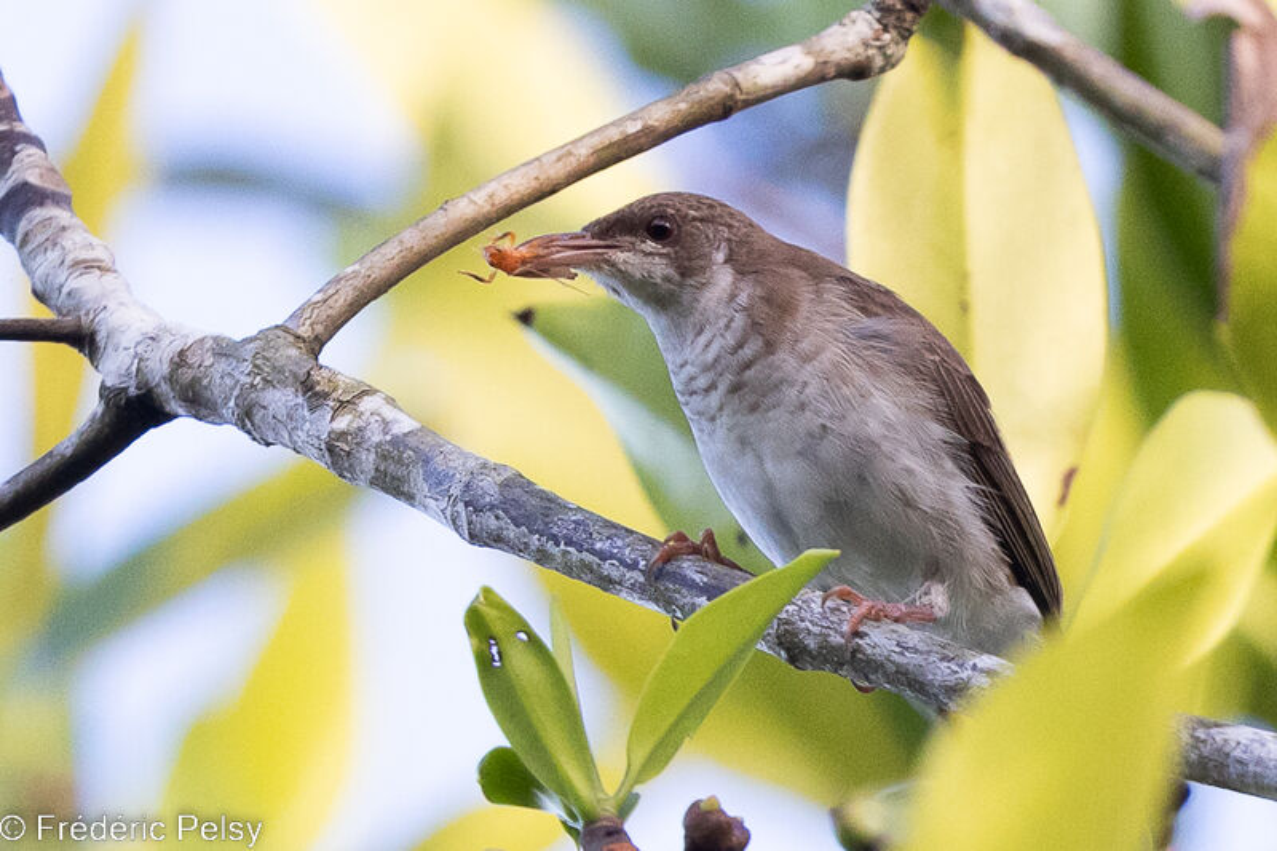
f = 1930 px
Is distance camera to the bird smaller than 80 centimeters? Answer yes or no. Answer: yes
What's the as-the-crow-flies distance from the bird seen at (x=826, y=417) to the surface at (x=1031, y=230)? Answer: 6.5 centimeters
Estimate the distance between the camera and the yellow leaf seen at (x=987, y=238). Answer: The camera is 42.3 centimeters from the yellow leaf seen at (x=987, y=238).
